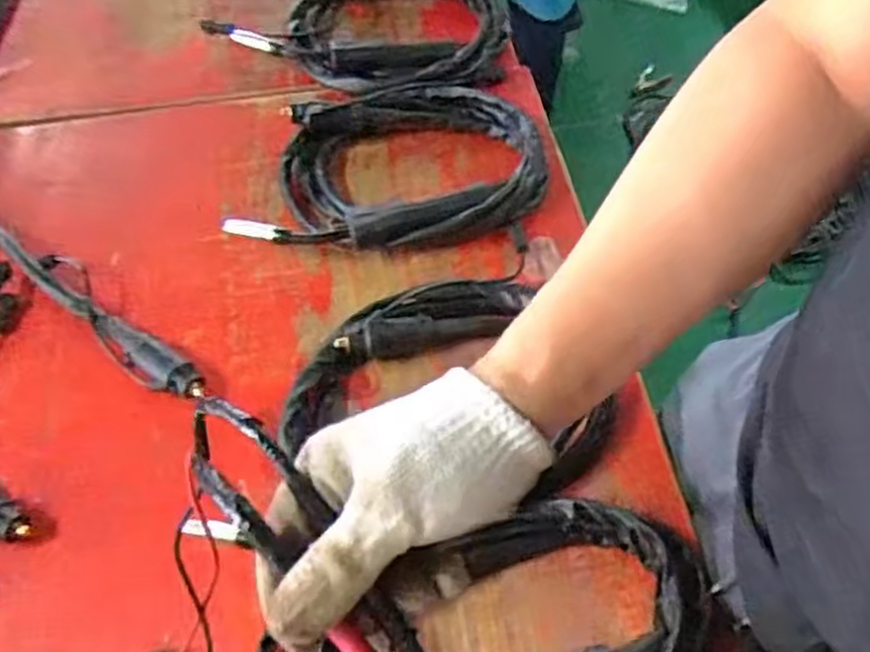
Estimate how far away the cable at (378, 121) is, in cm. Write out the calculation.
Opposite edges: (222, 223), (546, 190)
Real size: about 36.6 cm
Size in the image = sqrt((546 - 222)^2 + (223 - 190)^2) = 326 px
Focal length: about 740 px
Distance from the camera = focal length * real size / size in the image = 740 * 36.6 / 326 = 83.1 cm
